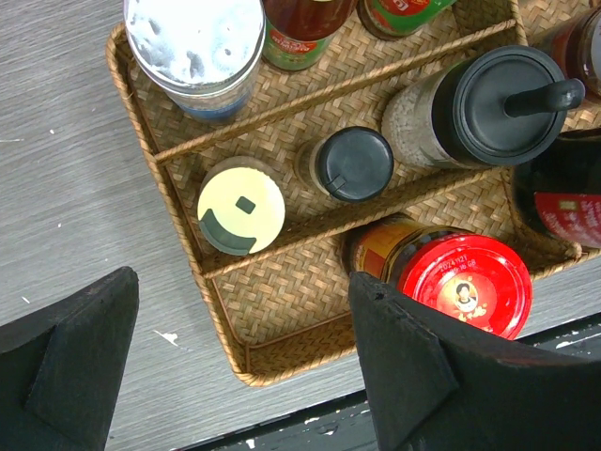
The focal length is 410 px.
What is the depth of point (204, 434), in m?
0.35
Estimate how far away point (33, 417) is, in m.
0.08
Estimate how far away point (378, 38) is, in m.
0.31
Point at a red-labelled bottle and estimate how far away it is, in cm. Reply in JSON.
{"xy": [305, 23], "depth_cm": 20.7}
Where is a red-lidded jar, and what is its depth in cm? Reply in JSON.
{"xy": [446, 265], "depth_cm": 19.4}
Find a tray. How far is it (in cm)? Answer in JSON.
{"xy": [274, 290], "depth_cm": 33.5}
